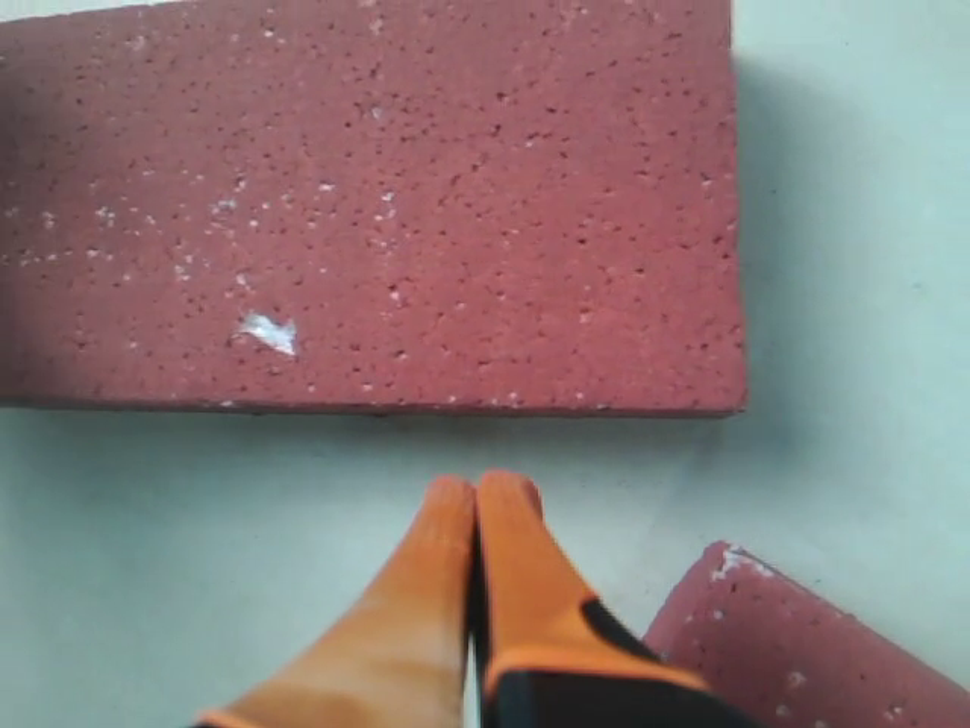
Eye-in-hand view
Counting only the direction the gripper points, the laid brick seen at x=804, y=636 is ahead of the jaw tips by 2.5 cm.
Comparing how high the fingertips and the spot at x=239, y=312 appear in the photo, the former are lower.
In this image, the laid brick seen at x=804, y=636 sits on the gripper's right.
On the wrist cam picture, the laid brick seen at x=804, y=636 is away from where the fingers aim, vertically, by 4.5 cm down.
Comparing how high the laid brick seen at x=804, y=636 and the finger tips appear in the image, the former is lower.
